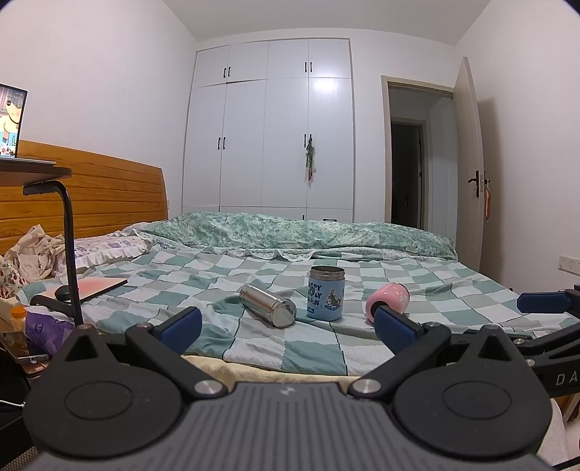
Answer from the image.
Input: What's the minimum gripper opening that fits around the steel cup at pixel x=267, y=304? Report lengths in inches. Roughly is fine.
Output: 2in.
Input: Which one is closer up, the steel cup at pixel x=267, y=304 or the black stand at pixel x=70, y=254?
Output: The black stand.
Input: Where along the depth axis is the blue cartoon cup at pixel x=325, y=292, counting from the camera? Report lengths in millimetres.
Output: 550mm.
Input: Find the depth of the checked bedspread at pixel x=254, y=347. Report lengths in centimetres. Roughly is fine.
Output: 42cm.
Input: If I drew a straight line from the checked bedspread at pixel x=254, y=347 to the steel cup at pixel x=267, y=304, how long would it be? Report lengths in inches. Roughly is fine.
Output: 5in.
